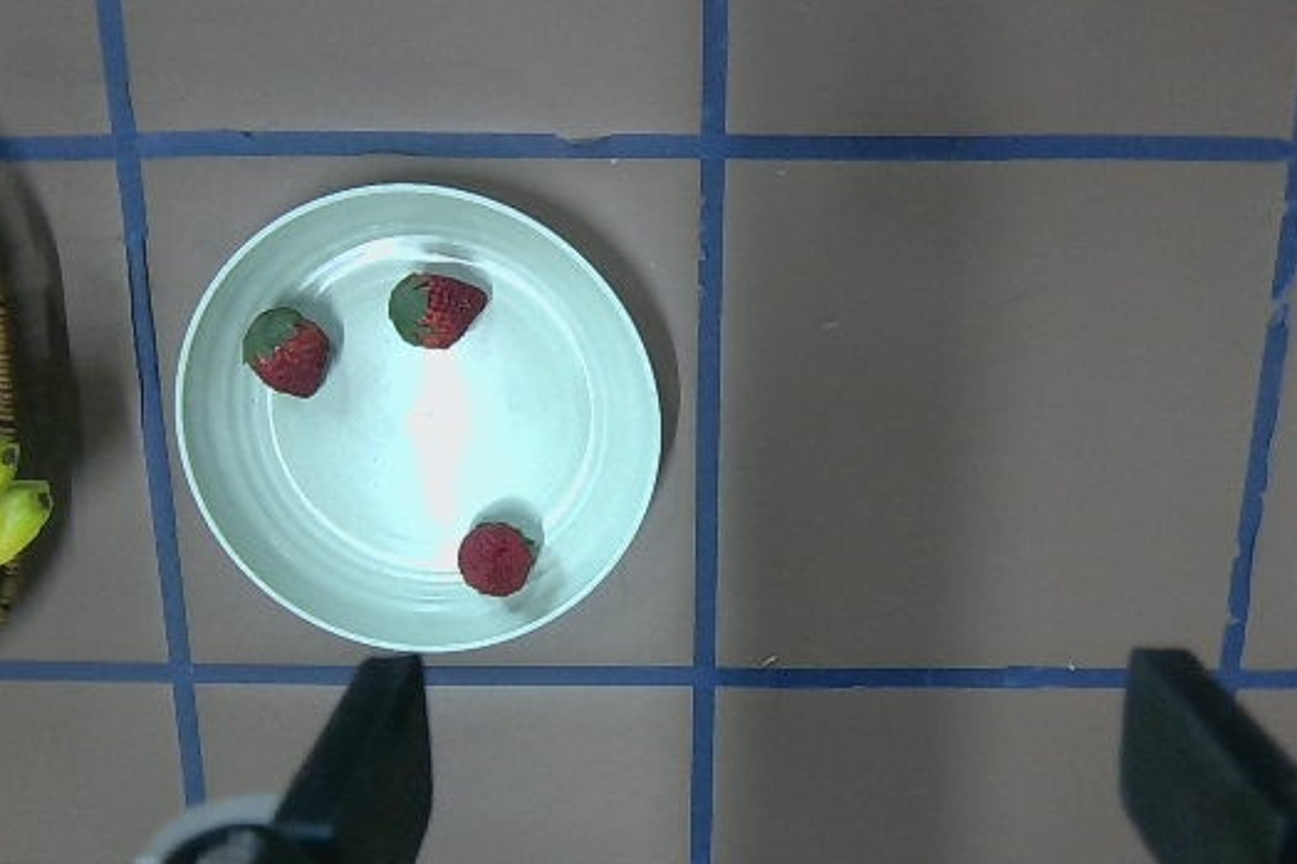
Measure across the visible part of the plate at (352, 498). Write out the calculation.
Actual span ≈ 19.6 cm
Edge pixels: (176, 418), (659, 418)
Span in pixels = 659 - 176 = 483 px
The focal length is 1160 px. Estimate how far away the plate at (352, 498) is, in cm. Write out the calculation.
Distance = focal length · actual span / span in pixels = 1160 · 19.6 / 483 = 47.1 cm
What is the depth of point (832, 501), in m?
0.51
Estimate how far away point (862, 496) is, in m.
0.51
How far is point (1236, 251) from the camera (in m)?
0.48
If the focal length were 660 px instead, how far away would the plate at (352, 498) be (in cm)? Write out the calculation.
Distance = focal length · actual span / span in pixels = 660 · 19.6 / 483 = 26.8 cm
